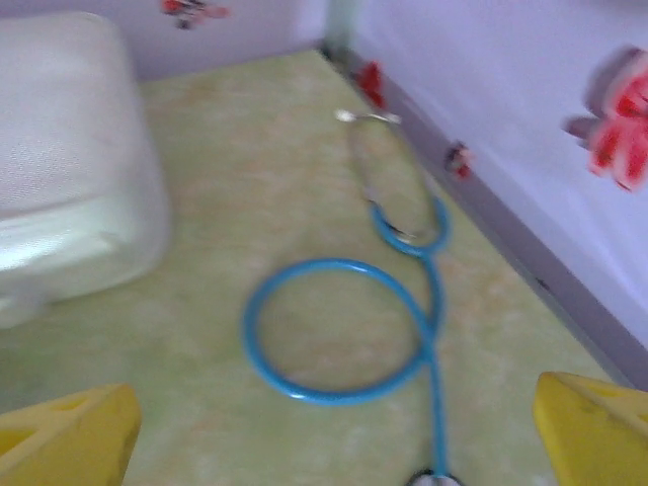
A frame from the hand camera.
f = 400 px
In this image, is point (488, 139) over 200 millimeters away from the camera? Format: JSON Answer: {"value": true}
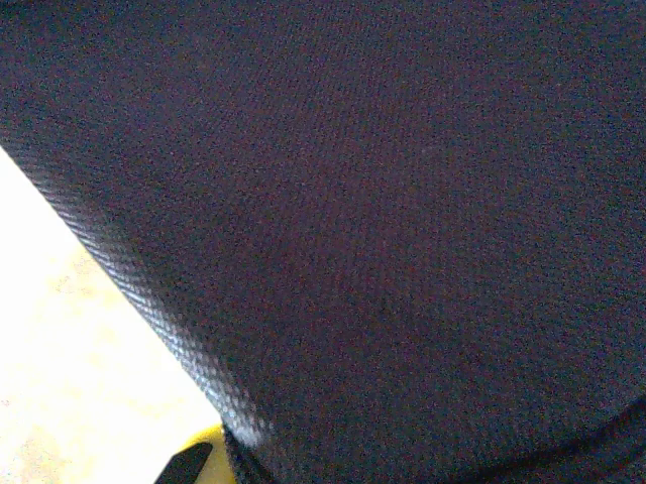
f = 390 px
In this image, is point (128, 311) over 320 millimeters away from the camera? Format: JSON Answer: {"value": false}
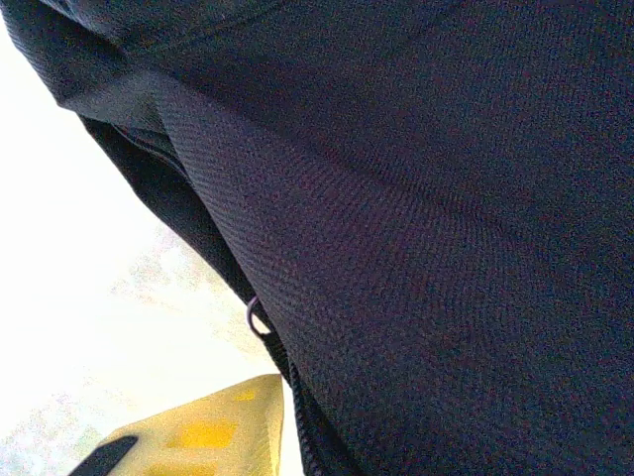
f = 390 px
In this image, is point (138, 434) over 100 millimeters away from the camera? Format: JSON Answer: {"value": false}
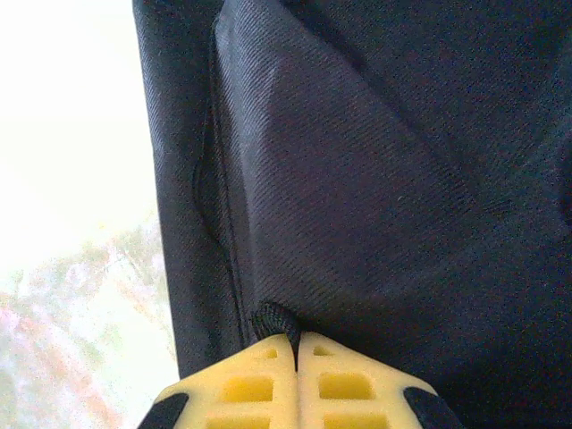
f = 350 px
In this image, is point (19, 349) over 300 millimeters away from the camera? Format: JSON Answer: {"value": false}
